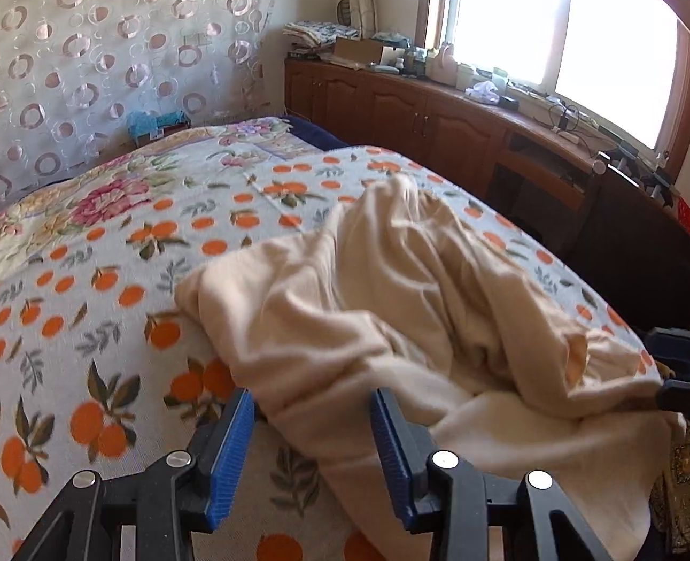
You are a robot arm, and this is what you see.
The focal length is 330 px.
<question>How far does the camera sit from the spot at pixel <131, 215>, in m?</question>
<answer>0.260m</answer>
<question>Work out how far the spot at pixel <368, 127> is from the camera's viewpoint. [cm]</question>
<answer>155.3cm</answer>
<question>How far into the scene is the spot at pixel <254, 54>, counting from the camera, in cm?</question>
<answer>157.3cm</answer>
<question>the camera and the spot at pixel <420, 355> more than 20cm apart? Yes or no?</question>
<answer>No</answer>
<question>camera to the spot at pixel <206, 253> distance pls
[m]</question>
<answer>0.230m</answer>
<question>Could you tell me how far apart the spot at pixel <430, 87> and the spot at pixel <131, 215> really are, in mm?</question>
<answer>1371mm</answer>
